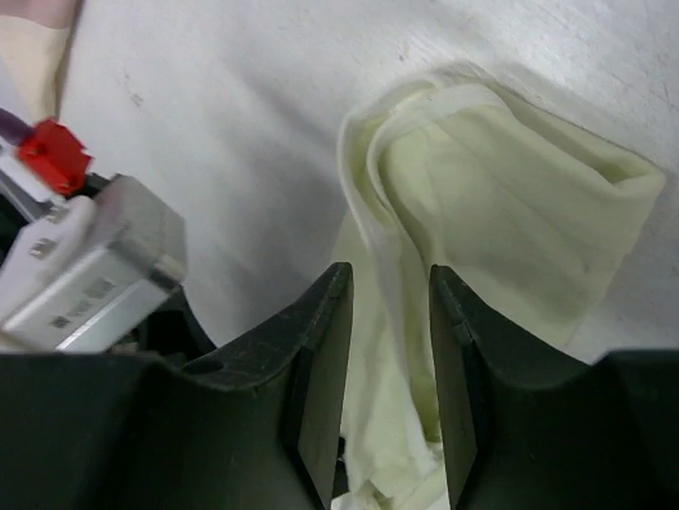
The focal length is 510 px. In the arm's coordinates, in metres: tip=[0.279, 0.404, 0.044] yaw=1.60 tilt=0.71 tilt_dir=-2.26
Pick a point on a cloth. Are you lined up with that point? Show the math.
Cloth: at (464, 176)
Spot straight below the gripper: (418, 234)
Offset right in the picture ~ 0.013 m
Offset up in the picture ~ 0.022 m
Picture right, in the arm's axes = (cos(yaw), sin(yaw)) = (cos(1.60), sin(1.60)) = (-0.029, 1.000)
Picture up, in the arm's axes = (-sin(yaw), cos(yaw)) = (-1.000, -0.029)
Move = offset right * picture right + offset up * picture up = 0.013 * (-0.029, 1.000) + 0.022 * (-1.000, -0.029) = (-0.022, 0.012) m
Target = tip + move = (0.279, 0.404) + (-0.022, 0.012) = (0.257, 0.416) m
Distance to move = sqrt((-0.022)**2 + 0.012**2) = 0.025 m
Lined up (within 0.02 m)? 0.025 >= 0.02, so no
